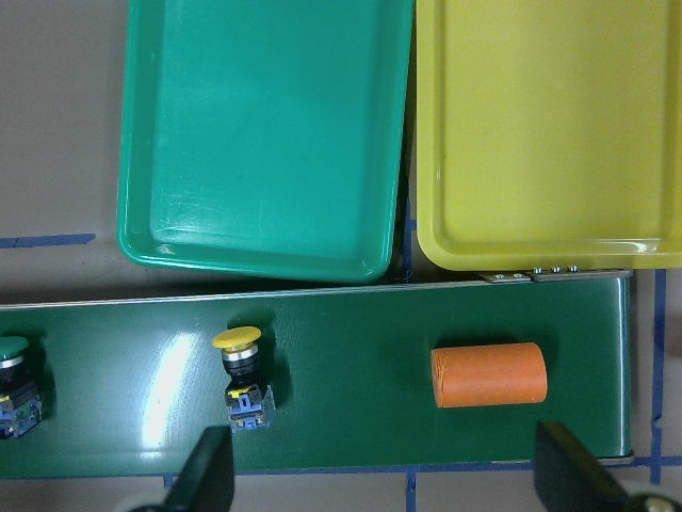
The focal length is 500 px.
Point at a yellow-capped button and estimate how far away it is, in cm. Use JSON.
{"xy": [232, 340], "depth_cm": 39.1}
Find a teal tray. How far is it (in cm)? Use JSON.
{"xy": [263, 106], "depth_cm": 46.2}
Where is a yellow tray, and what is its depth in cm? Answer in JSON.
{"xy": [548, 100], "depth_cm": 45.2}
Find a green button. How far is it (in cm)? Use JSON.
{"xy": [13, 346], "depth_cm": 41.1}
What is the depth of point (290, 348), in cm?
41.0
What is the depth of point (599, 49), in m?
0.446
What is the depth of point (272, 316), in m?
0.408
